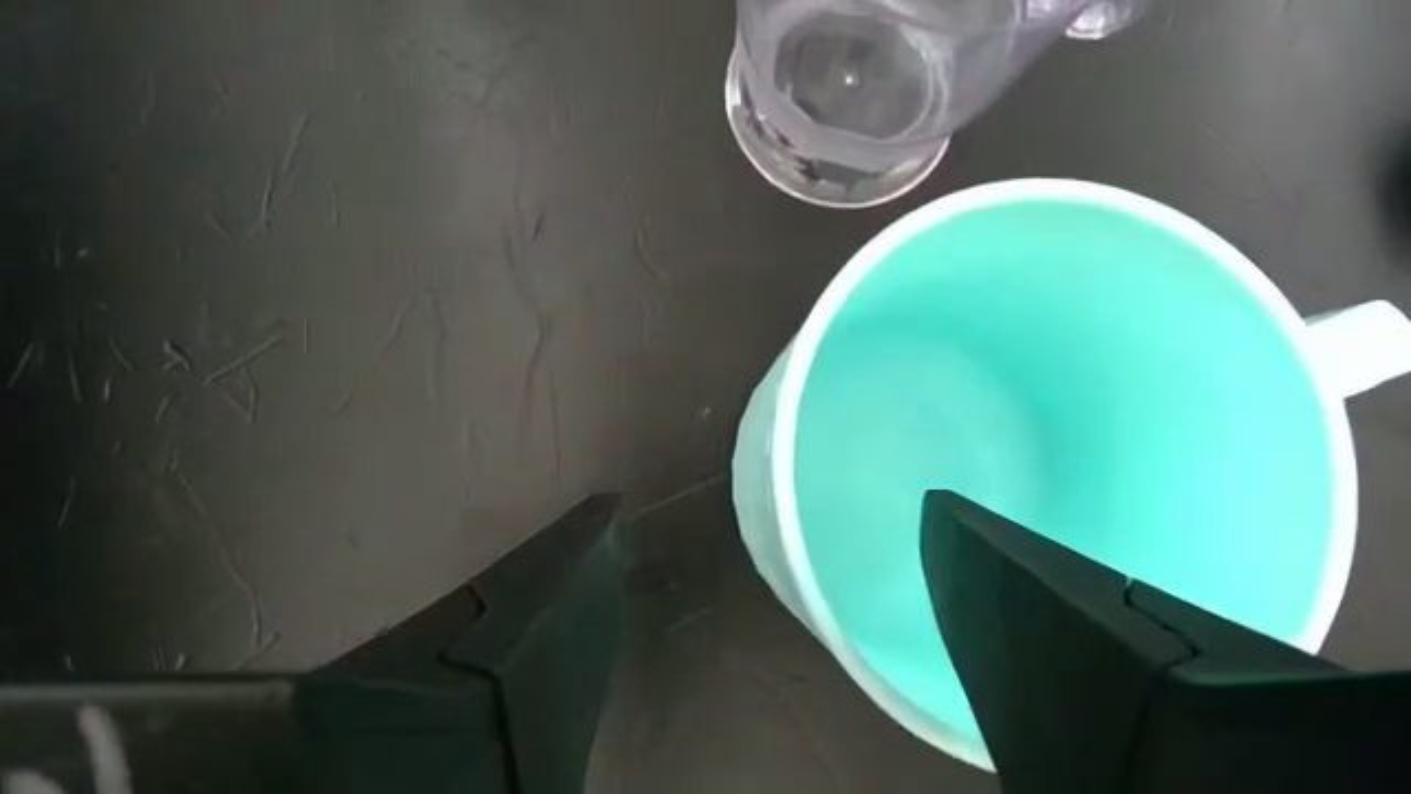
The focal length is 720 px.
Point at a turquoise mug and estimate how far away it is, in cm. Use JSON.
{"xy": [1059, 462], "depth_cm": 16.9}
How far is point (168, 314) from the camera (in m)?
0.186
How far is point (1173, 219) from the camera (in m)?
0.110
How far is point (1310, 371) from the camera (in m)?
0.107
